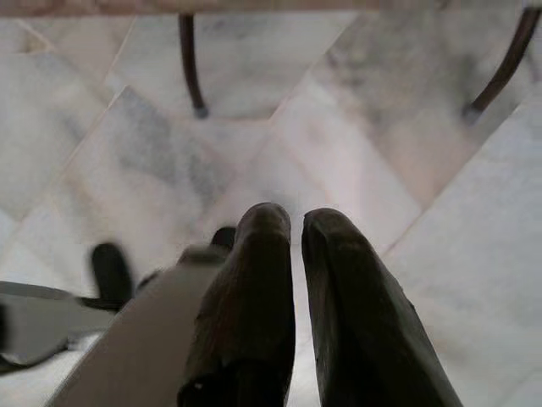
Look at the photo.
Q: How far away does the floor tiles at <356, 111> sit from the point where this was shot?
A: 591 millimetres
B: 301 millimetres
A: A
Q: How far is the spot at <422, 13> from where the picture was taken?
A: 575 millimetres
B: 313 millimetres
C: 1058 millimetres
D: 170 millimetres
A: A
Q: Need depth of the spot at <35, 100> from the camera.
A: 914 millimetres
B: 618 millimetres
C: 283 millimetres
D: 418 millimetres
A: B
